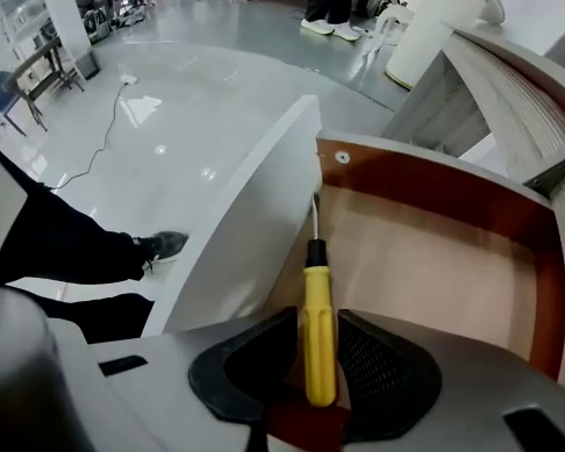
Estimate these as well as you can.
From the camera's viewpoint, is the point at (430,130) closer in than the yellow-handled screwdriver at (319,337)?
no
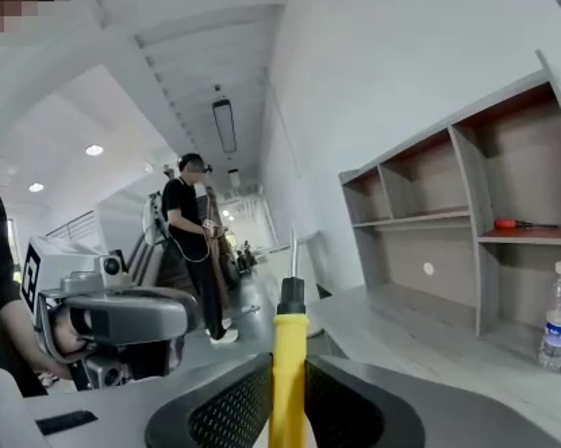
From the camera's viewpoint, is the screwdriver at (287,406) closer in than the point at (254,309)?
yes
